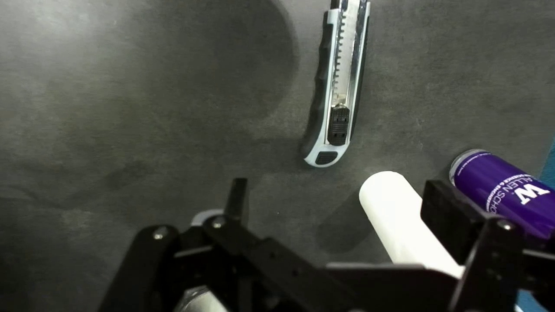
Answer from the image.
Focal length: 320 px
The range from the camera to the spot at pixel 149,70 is 0.266 metres.
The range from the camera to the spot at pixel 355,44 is 0.256 metres.
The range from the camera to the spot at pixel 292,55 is 0.270 metres.
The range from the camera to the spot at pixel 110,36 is 0.253 metres.
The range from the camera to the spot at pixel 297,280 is 0.081 metres.
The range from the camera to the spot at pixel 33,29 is 0.246 metres.
